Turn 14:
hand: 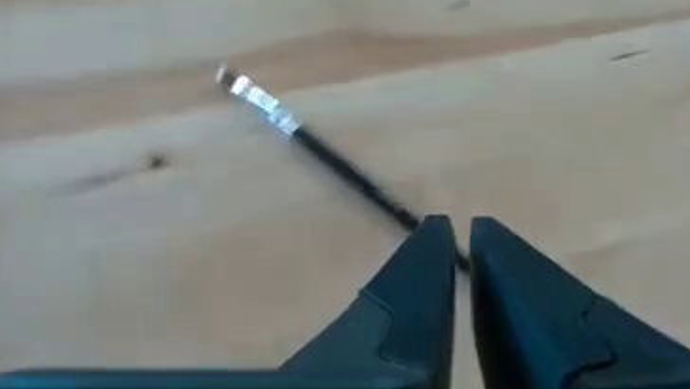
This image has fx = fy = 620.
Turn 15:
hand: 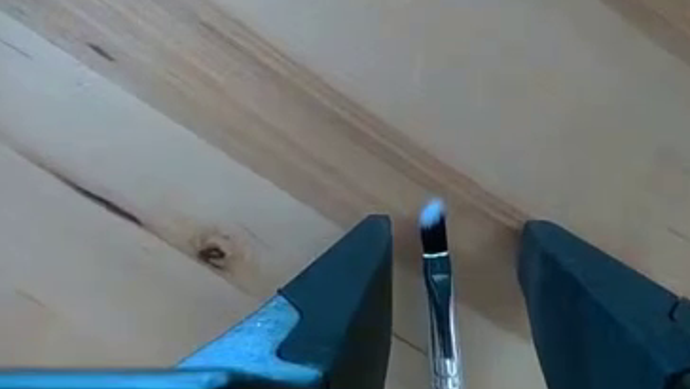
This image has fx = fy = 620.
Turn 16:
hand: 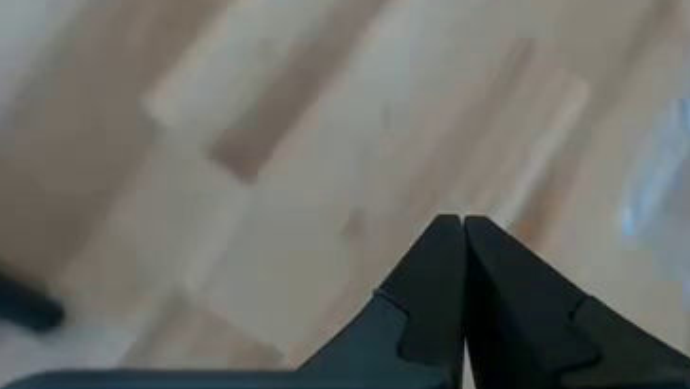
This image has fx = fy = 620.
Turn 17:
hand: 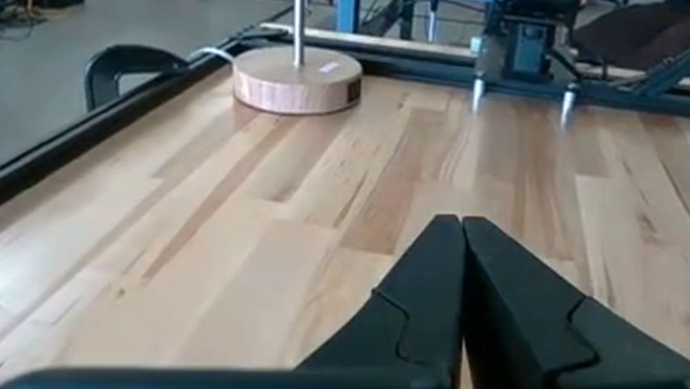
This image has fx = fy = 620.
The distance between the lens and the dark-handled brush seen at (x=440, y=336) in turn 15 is eleven centimetres.
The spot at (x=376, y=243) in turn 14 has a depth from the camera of twenty-three centimetres.
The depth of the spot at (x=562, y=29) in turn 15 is ten centimetres.
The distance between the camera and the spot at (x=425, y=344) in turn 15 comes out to eleven centimetres.
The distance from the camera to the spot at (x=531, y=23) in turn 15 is ten centimetres.
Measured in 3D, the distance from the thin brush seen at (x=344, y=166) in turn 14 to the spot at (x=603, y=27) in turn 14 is thirteen centimetres.
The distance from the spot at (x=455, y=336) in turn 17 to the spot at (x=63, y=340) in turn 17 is thirty-two centimetres.
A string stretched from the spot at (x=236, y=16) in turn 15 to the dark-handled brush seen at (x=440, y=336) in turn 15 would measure six centimetres.
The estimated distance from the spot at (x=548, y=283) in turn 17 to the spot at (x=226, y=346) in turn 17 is twenty-nine centimetres.
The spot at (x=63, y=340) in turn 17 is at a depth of thirty-four centimetres.
